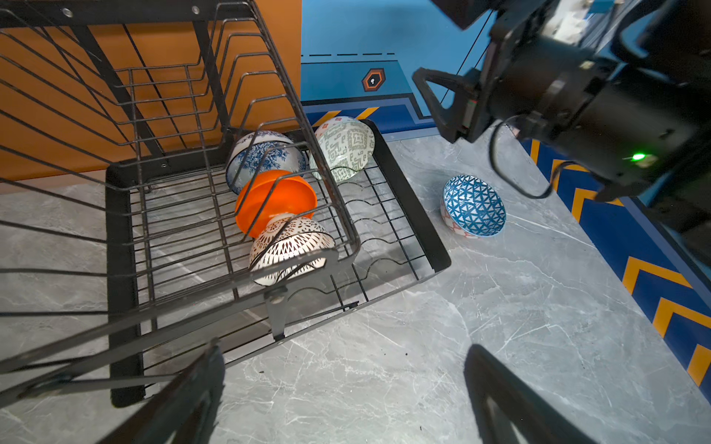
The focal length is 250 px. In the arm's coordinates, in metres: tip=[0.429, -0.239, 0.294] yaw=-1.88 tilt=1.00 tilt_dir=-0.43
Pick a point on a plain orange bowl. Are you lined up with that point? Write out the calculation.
Plain orange bowl: pixel (275, 202)
Spot straight below the gripper: (304, 369)
Offset right in the image ≈ -0.057 m
Offset up in the image ≈ 0.183 m
Image right, in the arm's axes = (cos(yaw), sin(yaw)) = (cos(-1.88), sin(-1.88)) = (-0.304, -0.953)
Image up, in the arm's axes = (-sin(yaw), cos(yaw)) = (0.953, -0.304)
Move = offset right × image right + offset up × image up = -0.057 × (-0.304, -0.953) + 0.183 × (0.953, -0.304) = (0.192, -0.001) m
Target = tip + move = (0.429, -0.239) + (0.192, -0.001) = (0.621, -0.240) m
Length of the move = √(0.192² + (-0.001)²) = 0.192 m
Lined up (within 0.02 m)? 0.192 ≥ 0.02, so no
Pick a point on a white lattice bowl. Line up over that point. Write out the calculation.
White lattice bowl: pixel (290, 246)
Spot straight below the gripper: (304, 369)
Offset right in the image ≈ -0.031 m
Offset up in the image ≈ 0.112 m
Image right, in the arm's axes = (cos(yaw), sin(yaw)) = (cos(-1.88), sin(-1.88)) = (-0.304, -0.953)
Image up, in the arm's axes = (-sin(yaw), cos(yaw)) = (0.953, -0.304)
Move = offset right × image right + offset up × image up = -0.031 × (-0.304, -0.953) + 0.112 × (0.953, -0.304) = (0.116, -0.005) m
Target = tip + move = (0.429, -0.239) + (0.116, -0.005) = (0.545, -0.244) m
Length of the move = √(0.116² + (-0.005)²) = 0.116 m
Already lined up (within 0.02 m)? 0.116 ≥ 0.02, so no
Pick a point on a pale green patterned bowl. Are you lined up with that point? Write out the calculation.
Pale green patterned bowl: pixel (346, 148)
Spot straight below the gripper: (304, 369)
Offset right in the image ≈ 0.041 m
Offset up in the image ≈ 0.292 m
Image right, in the arm's axes = (cos(yaw), sin(yaw)) = (cos(-1.88), sin(-1.88)) = (-0.304, -0.953)
Image up, in the arm's axes = (-sin(yaw), cos(yaw)) = (0.953, -0.304)
Move = offset right × image right + offset up × image up = 0.041 × (-0.304, -0.953) + 0.292 × (0.953, -0.304) = (0.266, -0.128) m
Target = tip + move = (0.429, -0.239) + (0.266, -0.128) = (0.695, -0.367) m
Length of the move = √(0.266² + (-0.128)²) = 0.295 m
Lined up (within 0.02 m)? 0.295 ≥ 0.02, so no
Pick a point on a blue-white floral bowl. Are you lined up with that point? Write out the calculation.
Blue-white floral bowl: pixel (265, 155)
Spot straight below the gripper: (304, 369)
Offset right in the image ≈ -0.075 m
Offset up in the image ≈ 0.227 m
Image right, in the arm's axes = (cos(yaw), sin(yaw)) = (cos(-1.88), sin(-1.88)) = (-0.304, -0.953)
Image up, in the arm's axes = (-sin(yaw), cos(yaw)) = (0.953, -0.304)
Move = offset right × image right + offset up × image up = -0.075 × (-0.304, -0.953) + 0.227 × (0.953, -0.304) = (0.239, 0.002) m
Target = tip + move = (0.429, -0.239) + (0.239, 0.002) = (0.668, -0.237) m
Length of the move = √(0.239² + 0.002²) = 0.239 m
Lined up (within 0.02 m)? 0.239 ≥ 0.02, so no
